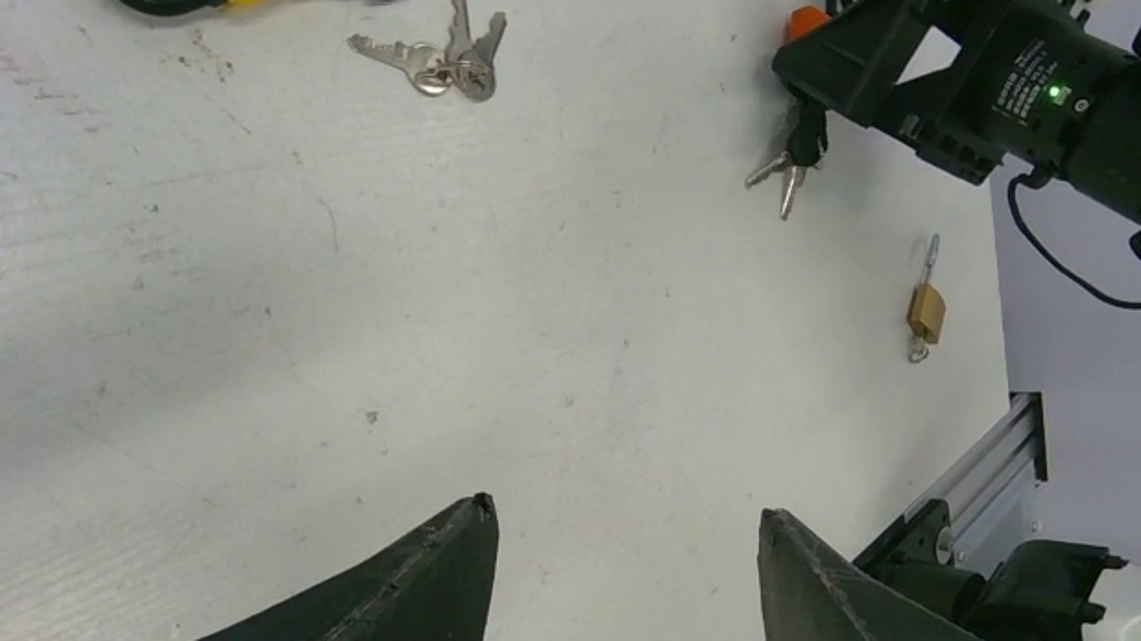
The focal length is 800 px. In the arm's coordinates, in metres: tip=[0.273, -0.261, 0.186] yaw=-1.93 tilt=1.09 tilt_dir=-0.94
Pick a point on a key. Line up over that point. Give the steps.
Key: pixel (412, 58)
Going straight down, the gripper lands at: (265, 456)
Offset right in the image ≈ 0.053 m
Offset up in the image ≈ 0.147 m
Image right, in the arm's axes = (cos(yaw), sin(yaw)) = (cos(-1.93), sin(-1.93)) = (-0.352, -0.936)
Image up, in the arm's axes = (-sin(yaw), cos(yaw)) = (0.936, -0.352)
Move = offset right * image right + offset up * image up = 0.053 * (-0.352, -0.936) + 0.147 * (0.936, -0.352) = (0.119, -0.101) m
Goal = tip + move = (0.273, -0.261) + (0.119, -0.101) = (0.392, -0.362) m
Length of the move = sqrt(0.119^2 + (-0.101)^2) = 0.156 m
Already lined up (within 0.02 m)? 0.156 >= 0.02, so no
